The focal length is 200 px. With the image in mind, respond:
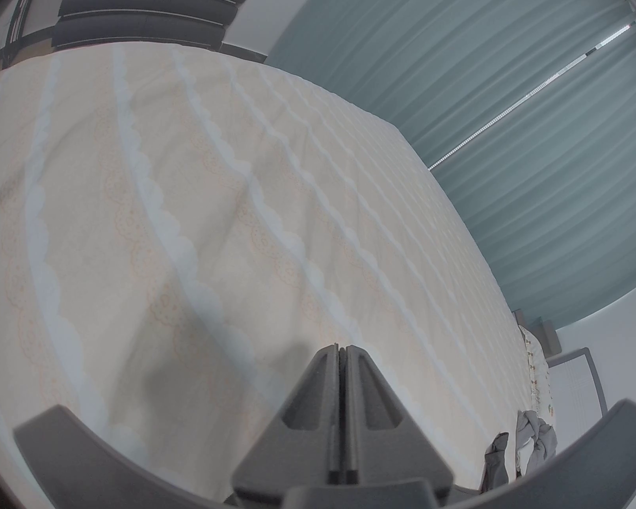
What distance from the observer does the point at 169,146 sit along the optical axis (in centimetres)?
13.0

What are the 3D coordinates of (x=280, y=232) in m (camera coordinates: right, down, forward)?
(-0.030, -0.017, 0.161)

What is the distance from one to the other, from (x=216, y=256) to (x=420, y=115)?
138.2 cm

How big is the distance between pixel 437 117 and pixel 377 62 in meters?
0.538

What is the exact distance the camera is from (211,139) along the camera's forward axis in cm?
15.9

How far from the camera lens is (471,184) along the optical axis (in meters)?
0.988

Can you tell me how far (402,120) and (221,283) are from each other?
4.587 feet

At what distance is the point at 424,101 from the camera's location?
3.055 feet

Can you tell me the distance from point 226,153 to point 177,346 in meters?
0.153

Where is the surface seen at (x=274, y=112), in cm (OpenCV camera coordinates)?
(-6.4, -19.1, 24.0)

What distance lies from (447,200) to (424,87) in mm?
746

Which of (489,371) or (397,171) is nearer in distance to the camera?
(489,371)

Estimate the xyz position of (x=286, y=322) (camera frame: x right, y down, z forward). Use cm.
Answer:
(-2.1, 4.4, 13.1)

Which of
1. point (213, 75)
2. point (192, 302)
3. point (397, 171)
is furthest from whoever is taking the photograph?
point (397, 171)

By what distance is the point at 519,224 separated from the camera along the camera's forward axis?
0.901 m

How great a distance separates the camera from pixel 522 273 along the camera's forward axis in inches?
39.36

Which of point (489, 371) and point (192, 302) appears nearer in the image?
point (192, 302)

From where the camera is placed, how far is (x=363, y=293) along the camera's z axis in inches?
7.37

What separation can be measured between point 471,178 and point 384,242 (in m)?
1.189

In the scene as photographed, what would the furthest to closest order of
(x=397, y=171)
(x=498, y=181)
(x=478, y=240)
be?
(x=478, y=240)
(x=498, y=181)
(x=397, y=171)

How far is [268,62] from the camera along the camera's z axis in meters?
1.315

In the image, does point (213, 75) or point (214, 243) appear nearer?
point (214, 243)

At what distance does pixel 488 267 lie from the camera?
0.808m
